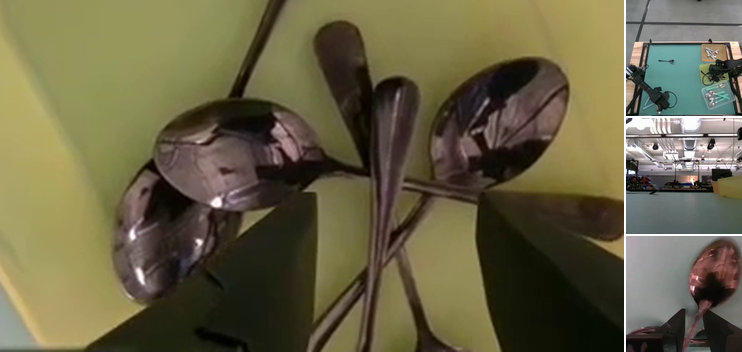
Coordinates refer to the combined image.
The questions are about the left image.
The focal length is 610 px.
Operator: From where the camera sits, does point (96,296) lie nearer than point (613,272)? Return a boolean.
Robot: false
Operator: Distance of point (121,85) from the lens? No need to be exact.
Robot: 20 centimetres
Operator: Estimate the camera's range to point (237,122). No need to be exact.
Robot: 19 centimetres
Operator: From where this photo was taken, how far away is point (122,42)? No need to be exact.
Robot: 20 centimetres
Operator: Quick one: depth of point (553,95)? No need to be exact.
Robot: 19 centimetres
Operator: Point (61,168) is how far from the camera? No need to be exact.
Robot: 20 centimetres
